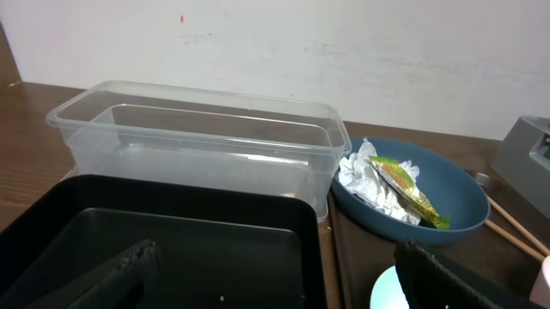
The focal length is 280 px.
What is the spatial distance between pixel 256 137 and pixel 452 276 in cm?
36.1

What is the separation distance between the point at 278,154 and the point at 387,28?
0.39 metres

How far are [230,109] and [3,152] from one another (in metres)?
0.32

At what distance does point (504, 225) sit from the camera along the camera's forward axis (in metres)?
0.38

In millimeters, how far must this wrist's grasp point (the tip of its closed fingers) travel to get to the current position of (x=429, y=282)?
47

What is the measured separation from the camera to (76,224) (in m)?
0.29

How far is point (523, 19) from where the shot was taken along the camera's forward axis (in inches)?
20.19

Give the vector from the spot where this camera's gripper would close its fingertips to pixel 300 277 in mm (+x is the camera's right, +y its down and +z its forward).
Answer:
(23, 86, 177)

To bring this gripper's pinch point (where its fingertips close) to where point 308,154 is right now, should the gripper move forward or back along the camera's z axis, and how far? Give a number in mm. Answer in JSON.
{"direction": "forward", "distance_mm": 195}

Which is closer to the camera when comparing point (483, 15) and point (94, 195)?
point (94, 195)

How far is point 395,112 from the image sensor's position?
2.016 feet

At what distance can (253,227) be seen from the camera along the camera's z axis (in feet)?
1.05

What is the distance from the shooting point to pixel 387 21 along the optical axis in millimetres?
521

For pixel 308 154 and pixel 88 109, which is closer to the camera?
pixel 308 154

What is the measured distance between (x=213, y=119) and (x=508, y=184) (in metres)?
0.51

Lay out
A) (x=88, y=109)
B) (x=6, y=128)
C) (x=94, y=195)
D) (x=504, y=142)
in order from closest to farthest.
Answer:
1. (x=94, y=195)
2. (x=88, y=109)
3. (x=6, y=128)
4. (x=504, y=142)

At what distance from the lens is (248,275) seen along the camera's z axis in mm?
267

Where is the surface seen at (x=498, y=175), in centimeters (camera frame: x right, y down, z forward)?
(40.0, 3.7, 49.9)

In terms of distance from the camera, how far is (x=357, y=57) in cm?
55.6

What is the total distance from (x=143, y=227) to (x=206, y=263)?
84mm

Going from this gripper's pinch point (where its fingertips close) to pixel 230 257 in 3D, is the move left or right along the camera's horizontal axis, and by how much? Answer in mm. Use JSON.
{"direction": "left", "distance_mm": 46}

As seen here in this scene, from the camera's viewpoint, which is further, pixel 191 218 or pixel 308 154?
pixel 191 218

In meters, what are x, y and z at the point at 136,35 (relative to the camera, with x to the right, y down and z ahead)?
(-0.278, -0.235, 0.544)

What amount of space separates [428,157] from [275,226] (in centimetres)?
26.8

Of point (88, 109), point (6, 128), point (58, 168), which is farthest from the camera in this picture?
point (6, 128)

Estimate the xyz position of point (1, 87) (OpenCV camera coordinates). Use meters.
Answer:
(-0.556, -0.137, 0.557)

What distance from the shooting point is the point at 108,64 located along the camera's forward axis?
57.6 centimetres
